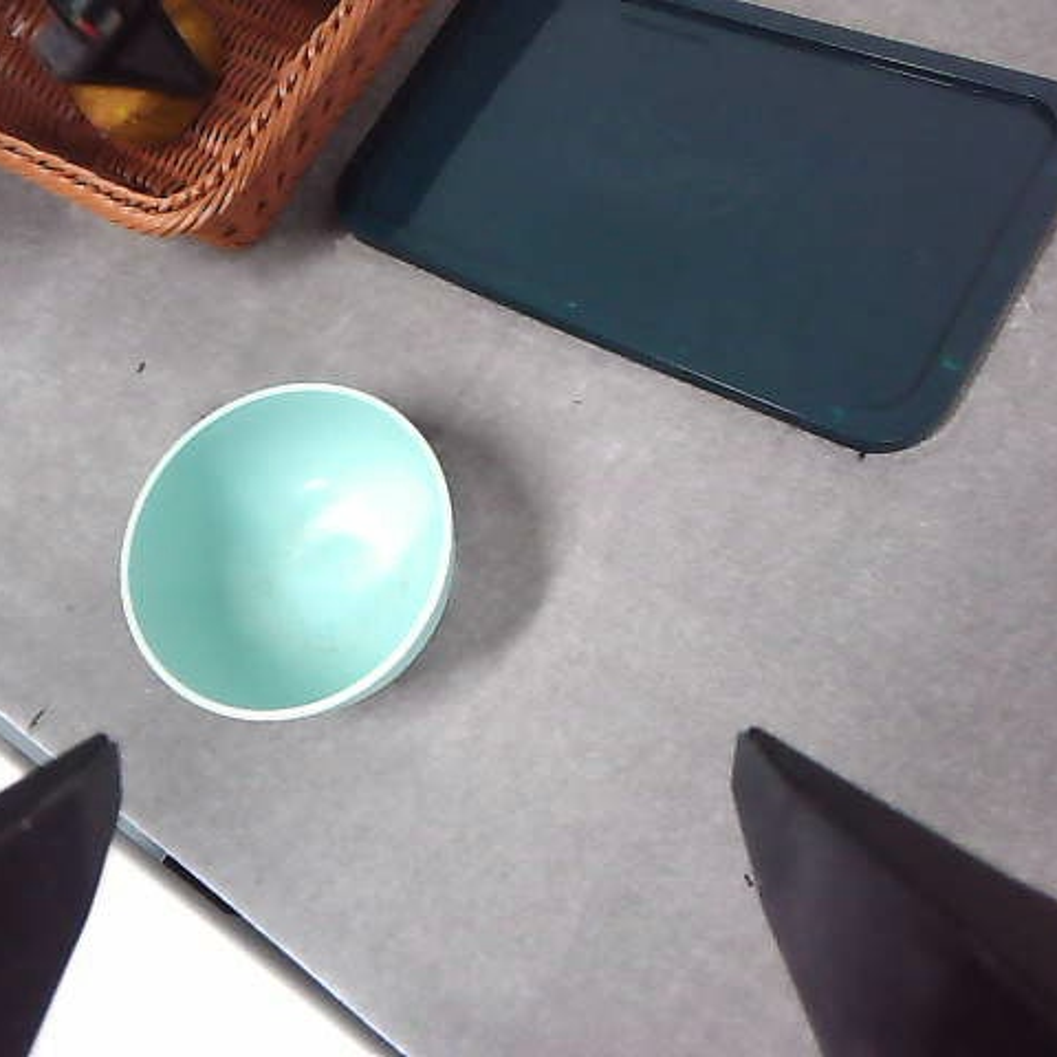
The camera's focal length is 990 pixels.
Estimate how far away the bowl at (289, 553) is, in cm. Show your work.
True size ≈ 12.3 cm
Edge pixels: (287, 386), (287, 718)
Size in the image = 718 - 386 = 332 px
Depth = focal length · true size / size in the image = 990 · 12.3 / 332 = 36.7 cm
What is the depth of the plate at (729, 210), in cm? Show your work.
True size ≈ 27.3 cm
Edge pixels: (427, 50), (1018, 291)
Size in the image = √((1018 - 427)² + (291 - 50)²) = 638 px
Depth = focal length · true size / size in the image = 990 · 27.3 / 638 = 42.4 cm
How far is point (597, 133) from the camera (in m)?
0.423
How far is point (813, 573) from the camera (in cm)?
34.2
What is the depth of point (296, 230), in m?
0.452
